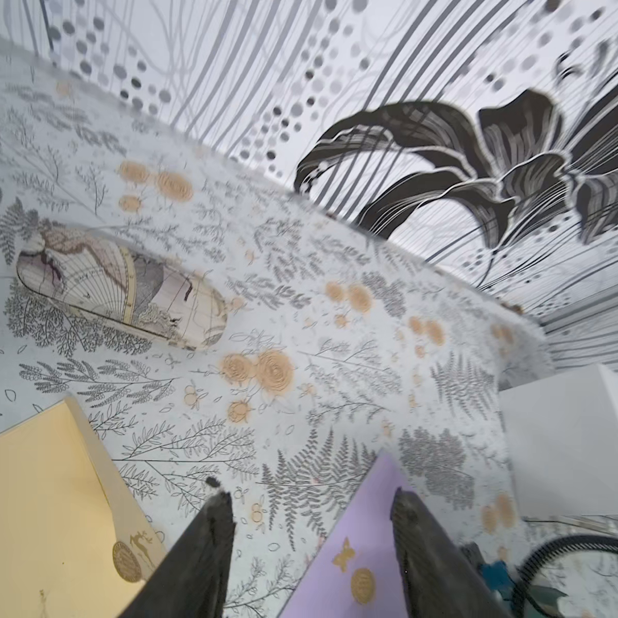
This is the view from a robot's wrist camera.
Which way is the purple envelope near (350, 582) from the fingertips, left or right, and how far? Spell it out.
Right: four centimetres

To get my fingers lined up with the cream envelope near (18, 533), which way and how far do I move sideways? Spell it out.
Left: eighteen centimetres

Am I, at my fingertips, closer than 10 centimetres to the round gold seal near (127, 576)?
No

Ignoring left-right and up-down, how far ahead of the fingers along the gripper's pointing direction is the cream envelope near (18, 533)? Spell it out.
Seven centimetres

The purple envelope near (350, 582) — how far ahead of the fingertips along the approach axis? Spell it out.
Twelve centimetres

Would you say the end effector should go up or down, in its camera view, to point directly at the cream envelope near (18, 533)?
Down

